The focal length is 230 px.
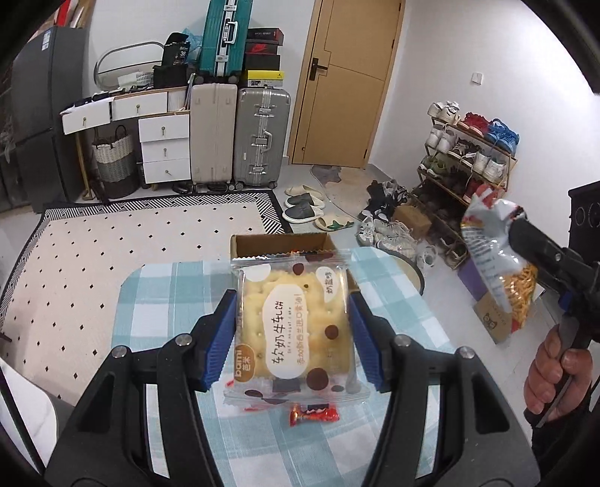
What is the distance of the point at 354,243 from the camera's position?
67.60 inches

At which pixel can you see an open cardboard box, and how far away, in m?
[279, 244], 0.580 m

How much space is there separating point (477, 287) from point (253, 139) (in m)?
2.184

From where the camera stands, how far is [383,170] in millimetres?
2890

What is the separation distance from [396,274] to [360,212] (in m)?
1.421

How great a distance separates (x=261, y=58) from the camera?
143.1 centimetres

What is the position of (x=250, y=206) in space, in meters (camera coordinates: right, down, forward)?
(-0.348, -0.243, 1.852)

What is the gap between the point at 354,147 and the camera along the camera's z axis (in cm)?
287.6

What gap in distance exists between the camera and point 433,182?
1924mm

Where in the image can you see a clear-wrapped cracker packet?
(293, 330)

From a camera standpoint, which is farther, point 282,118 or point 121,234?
point 282,118

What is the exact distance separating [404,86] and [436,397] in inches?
121.54

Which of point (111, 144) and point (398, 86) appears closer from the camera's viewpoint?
point (111, 144)

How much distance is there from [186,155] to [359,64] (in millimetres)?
2213

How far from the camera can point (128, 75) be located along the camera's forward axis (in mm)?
1260

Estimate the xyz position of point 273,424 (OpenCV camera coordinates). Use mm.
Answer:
(-38, 349, 323)

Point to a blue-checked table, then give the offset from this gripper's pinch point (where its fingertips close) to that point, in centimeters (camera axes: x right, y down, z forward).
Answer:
[161,296], offset (-32.6, 11.3, 36.3)

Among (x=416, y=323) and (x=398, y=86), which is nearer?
(x=416, y=323)

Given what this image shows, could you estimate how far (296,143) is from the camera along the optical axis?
2.563 meters

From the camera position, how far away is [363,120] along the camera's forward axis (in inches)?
103.88
